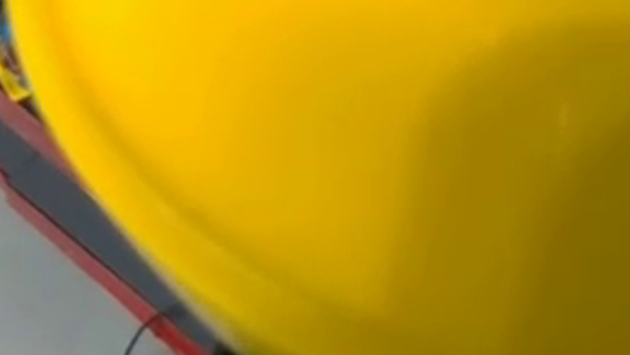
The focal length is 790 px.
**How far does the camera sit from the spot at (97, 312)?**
1.412 meters.

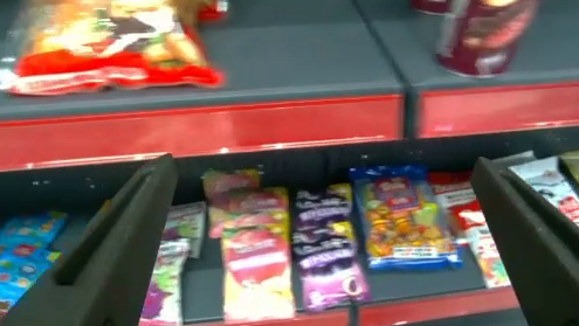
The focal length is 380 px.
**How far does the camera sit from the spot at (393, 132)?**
0.341 meters.

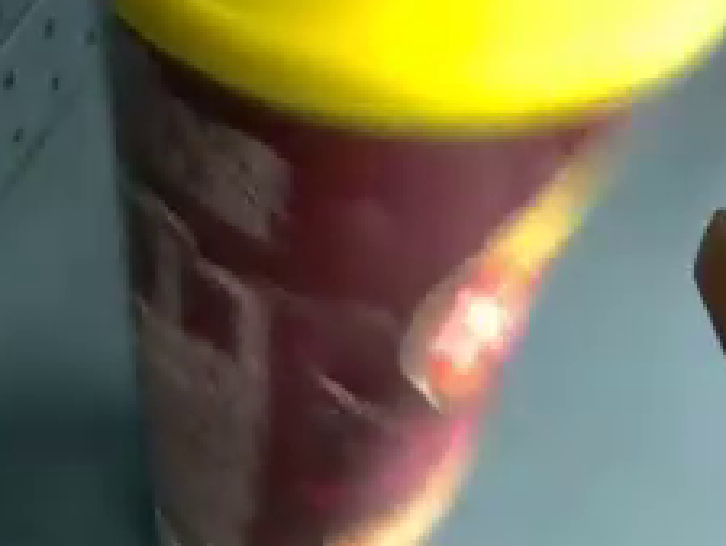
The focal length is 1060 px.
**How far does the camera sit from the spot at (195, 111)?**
0.108 meters.

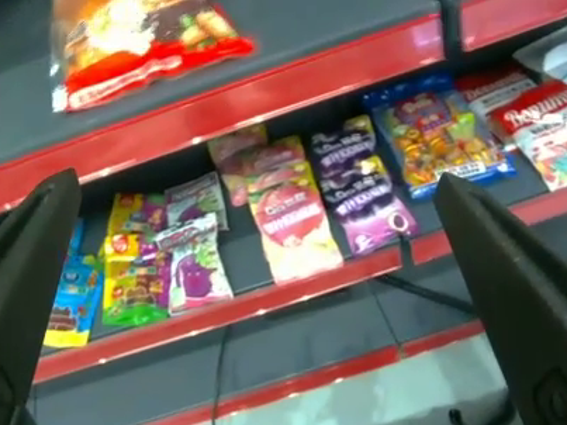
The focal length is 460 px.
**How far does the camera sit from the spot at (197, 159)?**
0.853 meters.

